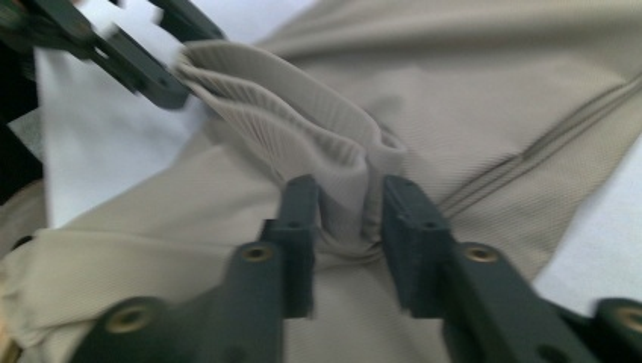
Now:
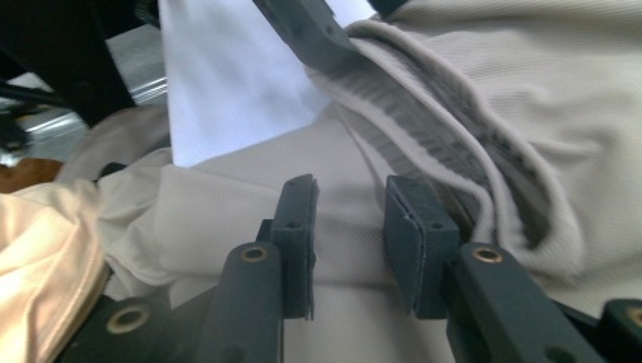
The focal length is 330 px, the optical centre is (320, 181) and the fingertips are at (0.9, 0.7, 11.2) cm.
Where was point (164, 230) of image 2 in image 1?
[39, 291]
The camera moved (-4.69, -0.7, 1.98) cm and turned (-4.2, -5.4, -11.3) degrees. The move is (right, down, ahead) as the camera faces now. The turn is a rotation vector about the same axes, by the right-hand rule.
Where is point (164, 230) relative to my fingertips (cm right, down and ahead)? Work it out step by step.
In image 1: (39, 291)
Lens distortion: small
Without the rotation = (39, 291) rotated by (4.2, 5.4, 11.3) degrees = (80, 209)
Disparity in x = 80 - 164 = -84 px
Pixels from centre = 80 - 320 = -240 px
Depth = (focal length * move right - pixels from centre * move ahead) / disparity = (330 * (-4.69) - (-240) * 1.98) / (-84) = (-1547.7 - (-475.2)) / (-84) = -1072.5 / (-84) = 12.8 cm
Right of the camera = (x - centre x) * depth / focal length = (164 - 320) * 12.8 / 330 = -6.1 cm
Down from the camera = (y - centre y) * depth / focal length = (230 - 181) * 12.8 / 330 = 1.9 cm
From the fingertips = (right, down, depth) - fingertips = (-6.1, 1.9, 12.8) - (0.9, 0.7, 11.2) = (-7.0, 1.2, 1.6) cm
Would closing now pinch that exact spot? no
